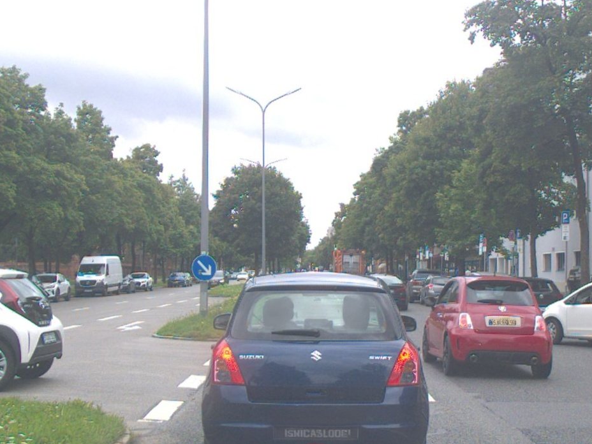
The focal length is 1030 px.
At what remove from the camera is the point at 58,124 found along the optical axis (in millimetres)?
56984

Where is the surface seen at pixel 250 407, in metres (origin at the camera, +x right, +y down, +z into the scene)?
(-0.32, 1.22, 7.09)

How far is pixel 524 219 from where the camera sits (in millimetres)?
39032

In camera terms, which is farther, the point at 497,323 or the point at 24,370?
the point at 497,323

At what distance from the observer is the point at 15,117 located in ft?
165

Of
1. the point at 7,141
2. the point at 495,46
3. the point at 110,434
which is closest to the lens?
the point at 110,434

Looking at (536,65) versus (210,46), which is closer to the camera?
(210,46)

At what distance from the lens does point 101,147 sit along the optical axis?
76.6 meters

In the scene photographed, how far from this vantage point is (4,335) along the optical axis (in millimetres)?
12902

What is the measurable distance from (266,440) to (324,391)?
0.52 metres

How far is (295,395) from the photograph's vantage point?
277 inches

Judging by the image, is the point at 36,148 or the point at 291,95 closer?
the point at 291,95

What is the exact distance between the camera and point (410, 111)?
73587mm

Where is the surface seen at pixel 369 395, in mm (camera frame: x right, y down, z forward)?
(508, 1140, 7049)

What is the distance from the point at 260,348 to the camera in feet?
23.7

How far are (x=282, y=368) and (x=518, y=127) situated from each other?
84.6 ft

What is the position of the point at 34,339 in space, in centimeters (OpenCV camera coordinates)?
(-321, 138, 1278)

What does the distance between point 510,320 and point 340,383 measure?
8054 mm

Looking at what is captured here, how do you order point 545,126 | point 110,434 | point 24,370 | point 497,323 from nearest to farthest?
point 110,434 → point 24,370 → point 497,323 → point 545,126

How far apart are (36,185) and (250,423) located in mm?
49126

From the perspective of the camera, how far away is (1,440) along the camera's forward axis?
681cm

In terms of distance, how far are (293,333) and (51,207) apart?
162 feet

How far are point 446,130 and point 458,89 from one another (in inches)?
94.5
